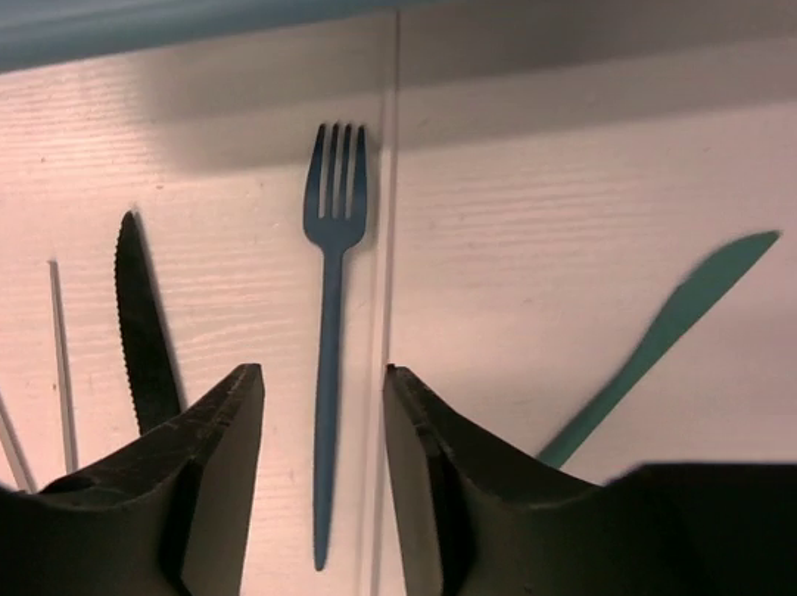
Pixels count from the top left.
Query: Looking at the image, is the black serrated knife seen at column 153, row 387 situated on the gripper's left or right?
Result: Left
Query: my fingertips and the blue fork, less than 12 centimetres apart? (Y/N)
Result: Y
